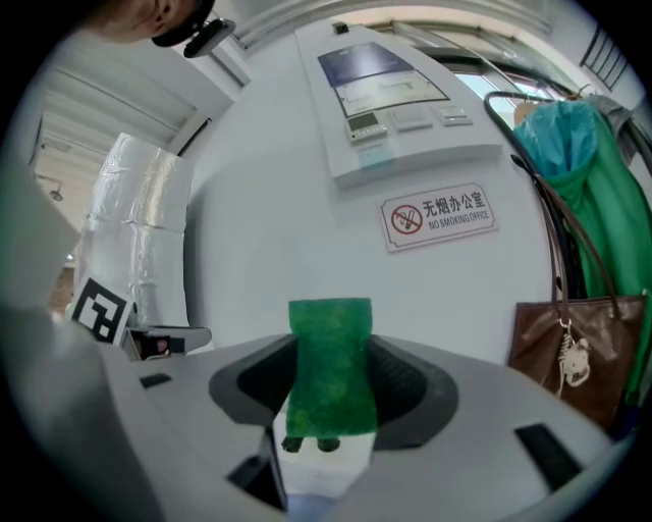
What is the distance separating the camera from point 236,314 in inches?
16.03

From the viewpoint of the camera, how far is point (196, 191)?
0.603m

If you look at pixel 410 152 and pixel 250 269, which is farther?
pixel 250 269

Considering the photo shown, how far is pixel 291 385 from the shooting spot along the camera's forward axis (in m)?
0.098

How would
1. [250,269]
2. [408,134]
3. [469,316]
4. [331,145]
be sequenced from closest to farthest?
1. [469,316]
2. [408,134]
3. [331,145]
4. [250,269]

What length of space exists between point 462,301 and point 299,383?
315mm

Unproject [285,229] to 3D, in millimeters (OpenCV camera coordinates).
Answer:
(-116, -80, 387)

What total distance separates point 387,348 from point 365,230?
26.9 centimetres

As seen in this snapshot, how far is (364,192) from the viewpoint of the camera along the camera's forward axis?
13.08 inches

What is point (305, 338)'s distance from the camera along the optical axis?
4.16 inches

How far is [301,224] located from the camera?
374 millimetres

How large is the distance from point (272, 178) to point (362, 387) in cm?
52.0

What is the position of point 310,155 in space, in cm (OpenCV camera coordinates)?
(-5.8, -30.1, 38.9)

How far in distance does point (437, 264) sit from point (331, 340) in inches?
10.67

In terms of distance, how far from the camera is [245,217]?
44.3 centimetres

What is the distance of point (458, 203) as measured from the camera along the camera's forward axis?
260mm

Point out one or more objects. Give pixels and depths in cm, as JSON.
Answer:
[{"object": "scrubber", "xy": [328, 372], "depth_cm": 9.8}]

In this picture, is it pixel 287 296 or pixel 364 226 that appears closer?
pixel 364 226
